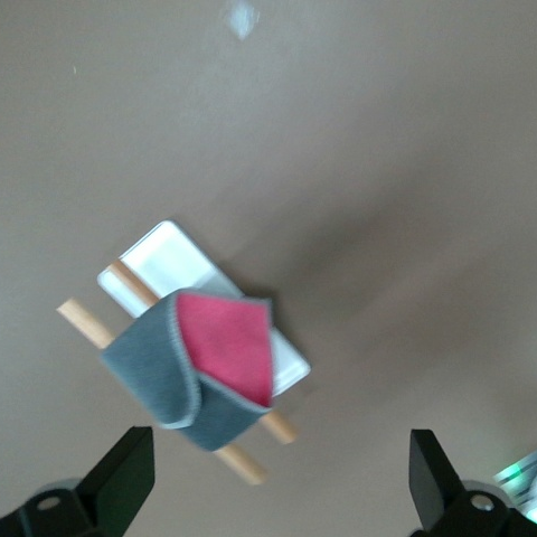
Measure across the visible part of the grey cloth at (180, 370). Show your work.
Physical span ≈ 13.5 cm
Edges: (140, 317), (233, 438)
Span in pixels = sqrt((233 - 140)^2 + (438 - 317)^2) = 153 px
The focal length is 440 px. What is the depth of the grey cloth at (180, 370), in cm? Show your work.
Distance from the camera = focal length * physical span / span in pixels = 440 * 13.5 / 153 = 38.8 cm
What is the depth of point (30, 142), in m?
0.425
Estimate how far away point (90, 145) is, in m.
0.429
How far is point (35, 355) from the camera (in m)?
0.500
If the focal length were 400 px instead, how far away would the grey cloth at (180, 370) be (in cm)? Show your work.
Distance from the camera = focal length * physical span / span in pixels = 400 * 13.5 / 153 = 35.3 cm
